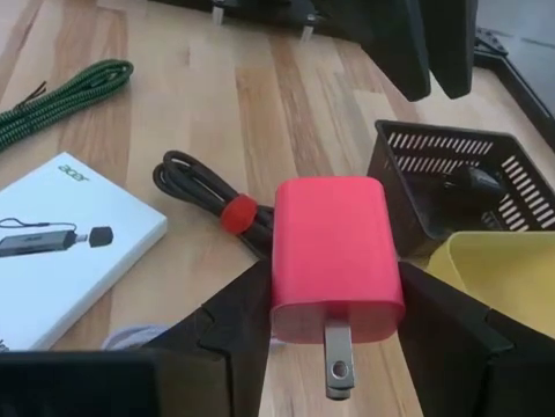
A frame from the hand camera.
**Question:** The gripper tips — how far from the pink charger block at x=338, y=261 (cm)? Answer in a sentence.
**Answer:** The gap between the jaw tips and the pink charger block at x=338, y=261 is about 2 cm.

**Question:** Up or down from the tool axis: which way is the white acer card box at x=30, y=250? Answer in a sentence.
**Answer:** In the gripper frame, pointing straight at the white acer card box at x=30, y=250 requires the gripper to move down.

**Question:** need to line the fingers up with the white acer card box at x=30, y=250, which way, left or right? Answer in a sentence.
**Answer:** Relative to my fingers, the white acer card box at x=30, y=250 is on my left.

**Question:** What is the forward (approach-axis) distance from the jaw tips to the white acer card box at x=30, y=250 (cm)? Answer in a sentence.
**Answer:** The forward distance from the fingertips along the tool axis to the white acer card box at x=30, y=250 is 8 cm.

